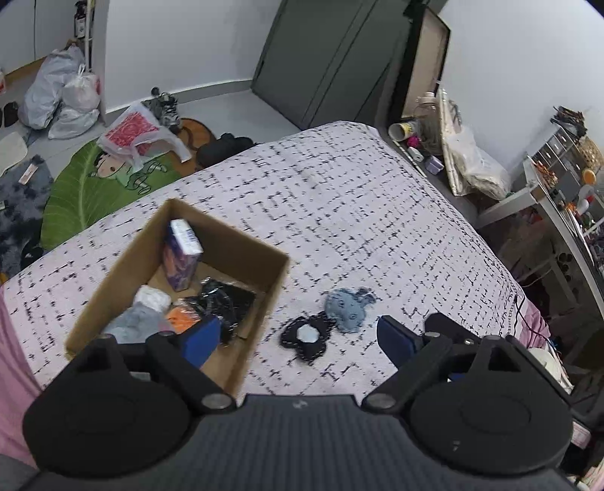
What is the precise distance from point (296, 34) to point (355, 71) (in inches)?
16.03

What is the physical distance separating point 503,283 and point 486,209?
1.142ft

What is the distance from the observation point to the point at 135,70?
2.832 feet

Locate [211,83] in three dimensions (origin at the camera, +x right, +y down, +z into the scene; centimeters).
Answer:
(-46.9, -90.4, 126.0)

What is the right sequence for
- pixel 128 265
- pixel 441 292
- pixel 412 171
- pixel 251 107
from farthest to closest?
pixel 251 107
pixel 412 171
pixel 441 292
pixel 128 265

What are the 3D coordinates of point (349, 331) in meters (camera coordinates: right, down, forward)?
(0.068, 0.106, 0.363)

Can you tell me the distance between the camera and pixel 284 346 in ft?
1.09

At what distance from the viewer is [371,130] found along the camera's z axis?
0.71m

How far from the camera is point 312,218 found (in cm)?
45.8

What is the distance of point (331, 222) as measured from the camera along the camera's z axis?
0.47 m

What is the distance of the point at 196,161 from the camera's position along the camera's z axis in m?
1.01

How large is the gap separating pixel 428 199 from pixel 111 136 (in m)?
1.10

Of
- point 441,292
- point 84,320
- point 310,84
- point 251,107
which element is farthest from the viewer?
point 251,107

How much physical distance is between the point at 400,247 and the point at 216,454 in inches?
19.43

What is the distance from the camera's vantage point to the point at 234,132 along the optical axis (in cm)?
123.1

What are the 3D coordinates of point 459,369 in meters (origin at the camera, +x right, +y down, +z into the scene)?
(0.056, 0.041, 0.081)

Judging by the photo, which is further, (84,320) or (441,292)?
(441,292)

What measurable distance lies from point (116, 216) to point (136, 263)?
0.406 ft

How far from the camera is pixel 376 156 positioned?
631mm

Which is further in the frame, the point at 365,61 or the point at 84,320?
the point at 365,61

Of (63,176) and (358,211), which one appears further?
(63,176)

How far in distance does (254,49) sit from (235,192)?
1.33m

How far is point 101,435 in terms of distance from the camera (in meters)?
0.04
